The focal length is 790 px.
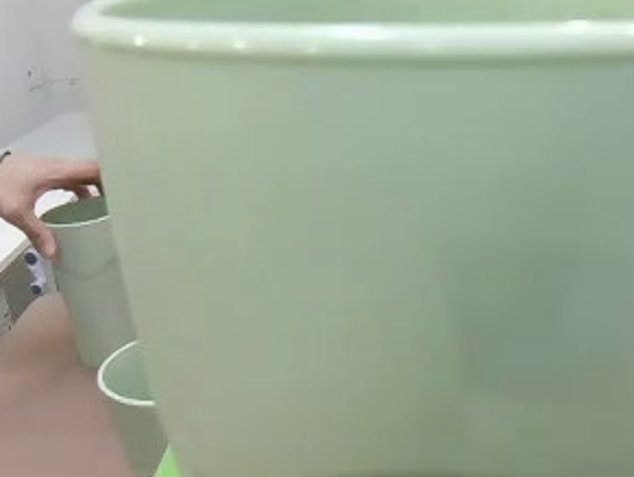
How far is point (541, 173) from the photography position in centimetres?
6.3

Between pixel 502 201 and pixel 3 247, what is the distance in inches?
50.39

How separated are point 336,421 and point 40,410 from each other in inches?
28.13

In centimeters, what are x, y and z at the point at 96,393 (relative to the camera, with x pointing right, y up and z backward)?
(-21.6, -15.3, -74.8)

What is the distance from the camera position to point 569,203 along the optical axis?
2.53 inches

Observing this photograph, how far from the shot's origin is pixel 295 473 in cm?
8.3

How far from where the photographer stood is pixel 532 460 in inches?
3.10

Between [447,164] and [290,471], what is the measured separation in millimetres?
40

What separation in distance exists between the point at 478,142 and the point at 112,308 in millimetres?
746

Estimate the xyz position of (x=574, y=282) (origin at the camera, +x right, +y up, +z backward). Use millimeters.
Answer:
(23, -4, -68)

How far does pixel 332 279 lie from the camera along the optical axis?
2.74 inches

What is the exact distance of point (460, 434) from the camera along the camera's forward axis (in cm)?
7.6

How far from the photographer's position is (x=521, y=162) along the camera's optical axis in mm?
62

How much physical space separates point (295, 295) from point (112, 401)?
37.7 centimetres

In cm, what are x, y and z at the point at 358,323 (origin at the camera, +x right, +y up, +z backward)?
(0.4, -0.8, -7.1)

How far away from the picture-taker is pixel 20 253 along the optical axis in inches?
47.97

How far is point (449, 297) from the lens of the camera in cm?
6.9
